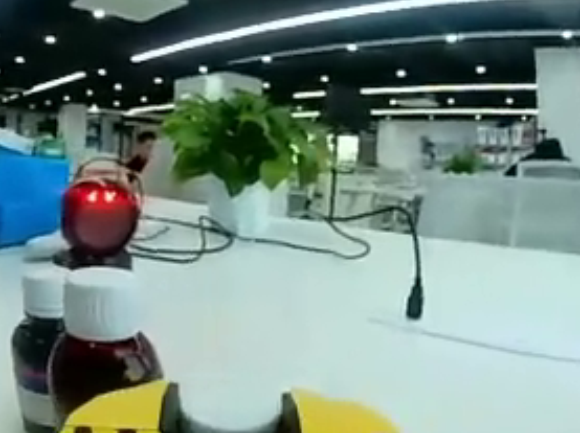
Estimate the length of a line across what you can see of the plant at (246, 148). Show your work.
True size: about 18.7 cm
Endpoints: (241, 92), (250, 184)
Apparent size = sqrt((250 - 241)^2 + (184 - 92)^2) = 92 px
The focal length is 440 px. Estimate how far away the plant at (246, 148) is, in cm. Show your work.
Distance from the camera = focal length * true size / apparent size = 440 * 18.7 / 92 = 89.4 cm
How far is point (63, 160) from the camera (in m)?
0.71
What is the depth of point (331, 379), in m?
0.31
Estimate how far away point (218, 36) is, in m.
4.86
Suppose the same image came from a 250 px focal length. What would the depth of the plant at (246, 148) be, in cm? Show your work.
Distance from the camera = focal length * true size / apparent size = 250 * 18.7 / 92 = 50.8 cm
